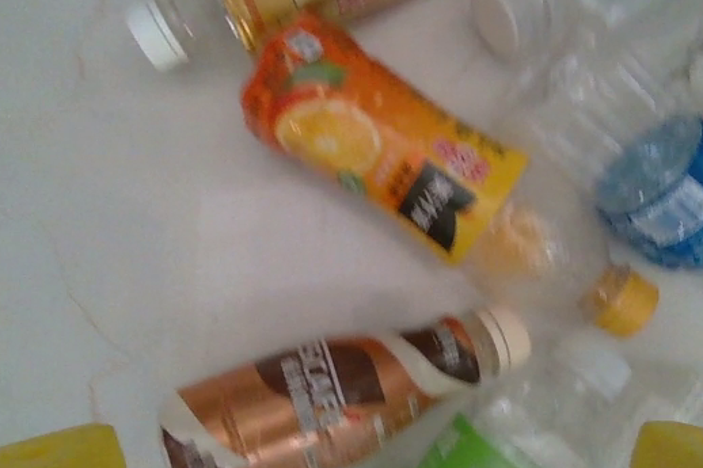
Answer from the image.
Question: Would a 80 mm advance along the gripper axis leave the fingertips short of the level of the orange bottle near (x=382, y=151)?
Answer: Yes

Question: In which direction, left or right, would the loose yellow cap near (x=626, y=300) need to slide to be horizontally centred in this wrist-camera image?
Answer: left

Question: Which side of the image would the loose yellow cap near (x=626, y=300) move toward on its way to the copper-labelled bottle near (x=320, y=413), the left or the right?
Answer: left

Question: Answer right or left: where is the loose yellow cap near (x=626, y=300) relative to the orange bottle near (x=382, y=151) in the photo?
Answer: right

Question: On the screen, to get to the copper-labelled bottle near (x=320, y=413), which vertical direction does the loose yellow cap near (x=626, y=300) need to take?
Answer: down

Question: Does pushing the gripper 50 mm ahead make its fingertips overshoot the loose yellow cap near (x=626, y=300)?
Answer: No

